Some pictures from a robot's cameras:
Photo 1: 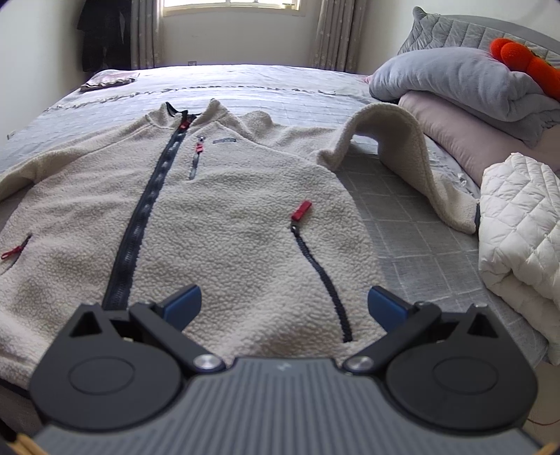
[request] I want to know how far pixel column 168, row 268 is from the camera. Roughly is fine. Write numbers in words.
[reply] Twenty-four centimetres
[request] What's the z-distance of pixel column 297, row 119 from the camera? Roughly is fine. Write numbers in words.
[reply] Sixty-four centimetres
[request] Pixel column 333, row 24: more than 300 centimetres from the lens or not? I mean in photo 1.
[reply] No
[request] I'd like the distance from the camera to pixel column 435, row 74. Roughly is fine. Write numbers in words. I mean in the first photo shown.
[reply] Fifty-six centimetres
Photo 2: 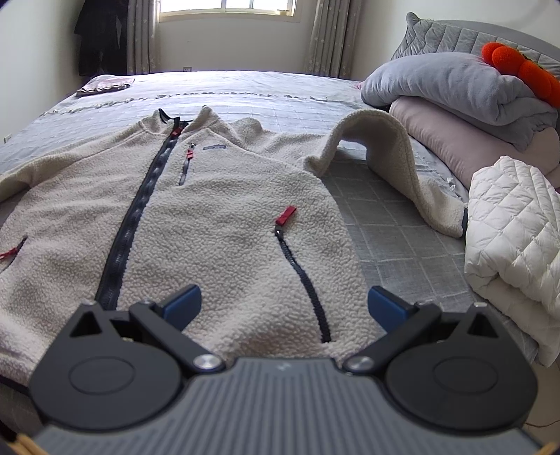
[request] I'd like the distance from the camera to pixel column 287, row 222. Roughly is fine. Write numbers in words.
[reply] Thirty-three centimetres
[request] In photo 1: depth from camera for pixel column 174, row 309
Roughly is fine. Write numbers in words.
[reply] Ten centimetres
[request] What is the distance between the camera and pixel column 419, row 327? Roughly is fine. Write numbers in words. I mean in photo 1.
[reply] Seven centimetres
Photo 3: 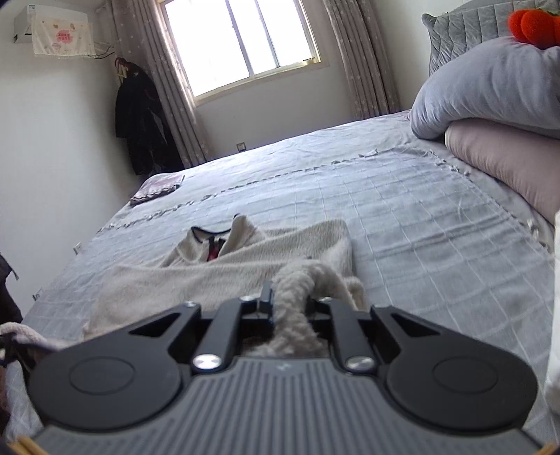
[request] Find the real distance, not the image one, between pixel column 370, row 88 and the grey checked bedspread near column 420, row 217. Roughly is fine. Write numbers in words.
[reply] Two hundred four centimetres
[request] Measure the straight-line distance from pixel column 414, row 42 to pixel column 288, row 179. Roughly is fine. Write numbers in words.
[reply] One hundred sixty-seven centimetres
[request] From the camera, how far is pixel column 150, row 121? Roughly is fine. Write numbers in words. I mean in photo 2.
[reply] Fifty-three centimetres
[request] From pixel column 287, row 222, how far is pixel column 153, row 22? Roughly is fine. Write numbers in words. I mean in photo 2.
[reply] Two hundred forty-five centimetres
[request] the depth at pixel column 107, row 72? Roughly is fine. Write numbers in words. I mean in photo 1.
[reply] One hundred seven centimetres
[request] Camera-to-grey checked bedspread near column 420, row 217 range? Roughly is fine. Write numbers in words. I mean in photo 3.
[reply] Forty-six centimetres
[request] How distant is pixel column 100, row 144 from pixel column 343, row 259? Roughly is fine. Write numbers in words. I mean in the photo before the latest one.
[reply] Fifty-four centimetres
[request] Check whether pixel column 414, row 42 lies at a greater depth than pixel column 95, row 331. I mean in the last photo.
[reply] Yes
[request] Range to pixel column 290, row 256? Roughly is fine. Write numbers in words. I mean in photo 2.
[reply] Twenty-eight centimetres
